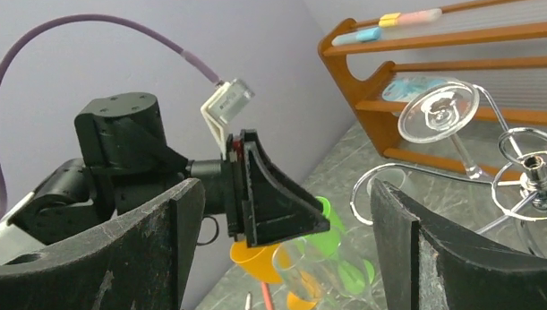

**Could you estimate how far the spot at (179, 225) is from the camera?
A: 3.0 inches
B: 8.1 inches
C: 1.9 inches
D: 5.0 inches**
D: 5.0 inches

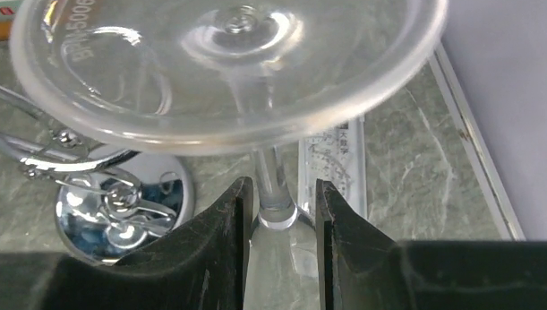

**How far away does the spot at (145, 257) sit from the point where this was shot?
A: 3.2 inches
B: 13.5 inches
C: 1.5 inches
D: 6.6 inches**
A: 3.2 inches

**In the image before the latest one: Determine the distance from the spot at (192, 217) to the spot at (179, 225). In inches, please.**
0.6 inches

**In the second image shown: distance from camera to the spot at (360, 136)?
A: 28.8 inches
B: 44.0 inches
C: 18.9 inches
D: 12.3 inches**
C: 18.9 inches

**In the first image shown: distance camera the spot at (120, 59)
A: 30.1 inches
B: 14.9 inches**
A: 30.1 inches

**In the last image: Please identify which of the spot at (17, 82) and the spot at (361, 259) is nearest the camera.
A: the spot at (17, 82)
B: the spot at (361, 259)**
B: the spot at (361, 259)

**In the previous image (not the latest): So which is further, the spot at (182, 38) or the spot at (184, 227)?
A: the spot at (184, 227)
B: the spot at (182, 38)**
B: the spot at (182, 38)

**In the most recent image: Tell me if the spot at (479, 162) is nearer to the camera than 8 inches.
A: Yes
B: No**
B: No

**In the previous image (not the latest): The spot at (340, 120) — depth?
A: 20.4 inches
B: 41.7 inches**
B: 41.7 inches

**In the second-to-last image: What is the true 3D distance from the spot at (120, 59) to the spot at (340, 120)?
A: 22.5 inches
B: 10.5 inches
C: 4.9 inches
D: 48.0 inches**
A: 22.5 inches

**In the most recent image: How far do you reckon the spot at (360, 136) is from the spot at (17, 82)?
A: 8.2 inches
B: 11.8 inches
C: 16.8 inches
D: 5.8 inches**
C: 16.8 inches

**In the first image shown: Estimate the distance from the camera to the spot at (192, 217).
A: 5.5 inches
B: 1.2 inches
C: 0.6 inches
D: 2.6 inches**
A: 5.5 inches

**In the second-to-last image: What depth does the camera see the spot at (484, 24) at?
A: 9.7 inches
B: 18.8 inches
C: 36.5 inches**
B: 18.8 inches

